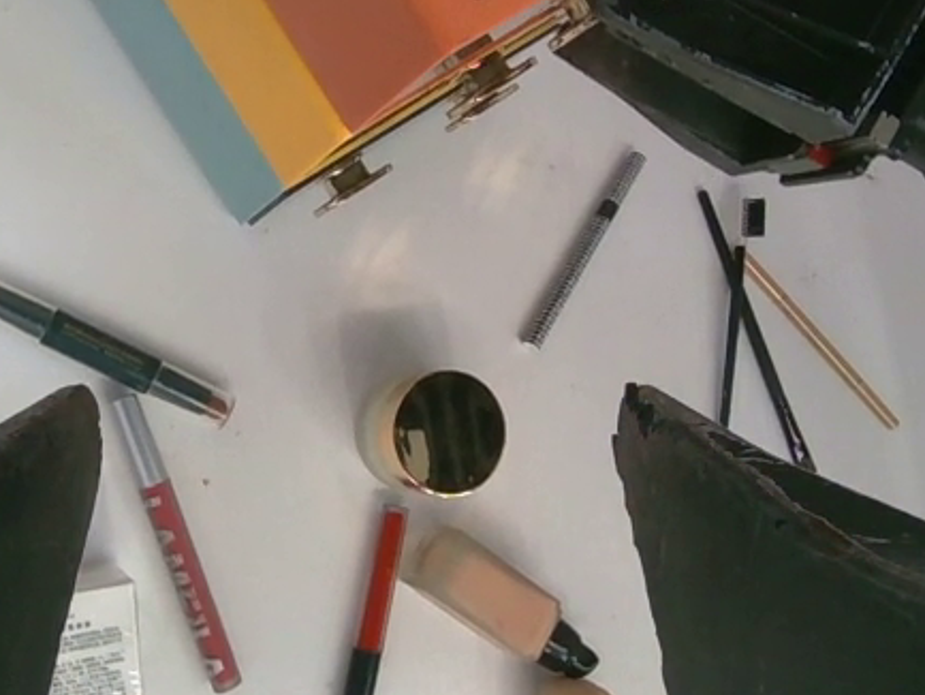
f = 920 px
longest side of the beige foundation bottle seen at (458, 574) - 10.3 cm
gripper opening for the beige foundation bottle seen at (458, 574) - 3.3 cm
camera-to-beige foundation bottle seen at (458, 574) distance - 41.3 cm
